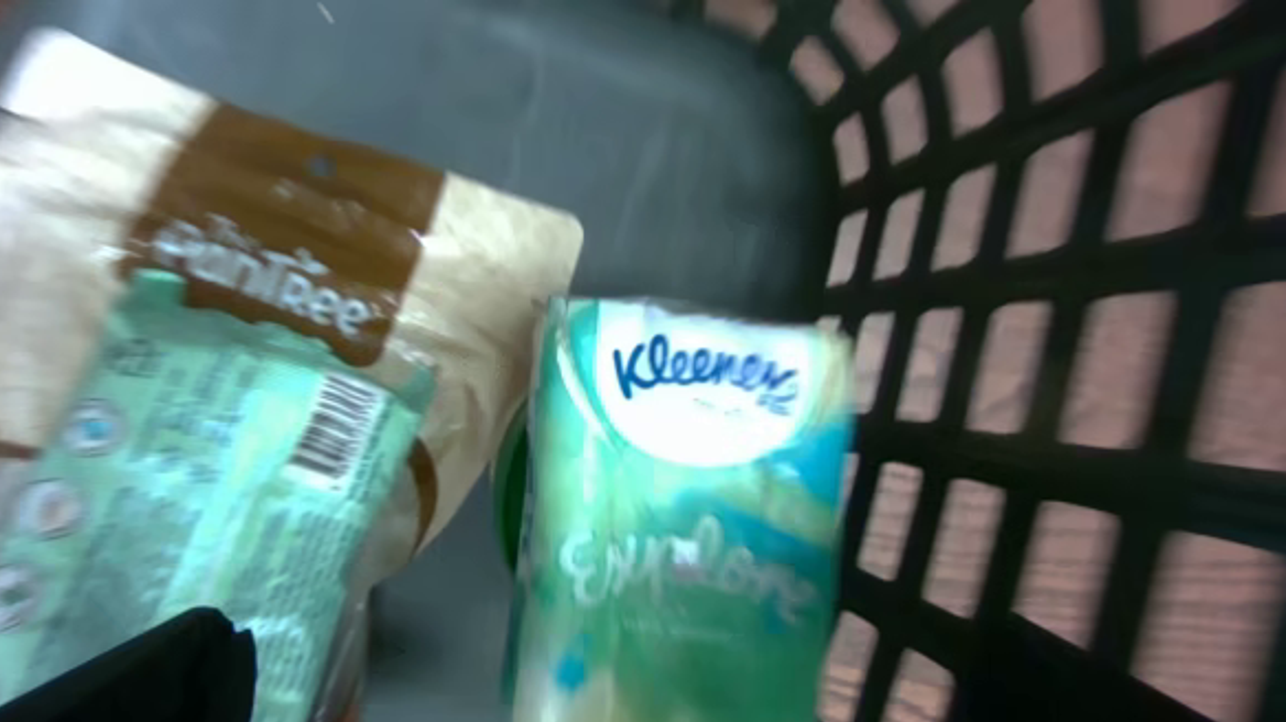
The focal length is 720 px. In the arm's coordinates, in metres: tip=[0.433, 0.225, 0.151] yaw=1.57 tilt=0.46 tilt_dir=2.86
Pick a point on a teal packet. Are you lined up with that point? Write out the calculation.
Teal packet: at (199, 498)
Going straight down, the gripper lands at: (566, 613)
Error right in the image: about -0.078 m
Error up in the image: about 0.009 m
Image right, in the arm's axes = (cos(yaw), sin(yaw)) = (cos(1.57), sin(1.57)) = (0.001, 1.000)
Image up, in the arm's axes = (-sin(yaw), cos(yaw)) = (-1.000, 0.001)
Move = error right * image right + error up * image up = -0.078 * (0.001, 1.000) + 0.009 * (-1.000, 0.001) = (-0.009, -0.078) m
Goal = tip + move = (0.433, 0.225) + (-0.009, -0.078) = (0.424, 0.147) m
Distance to move = sqrt((-0.009)^2 + (-0.078)^2) = 0.079 m
Lined up (within 0.02 m)? 0.079 >= 0.02, so no
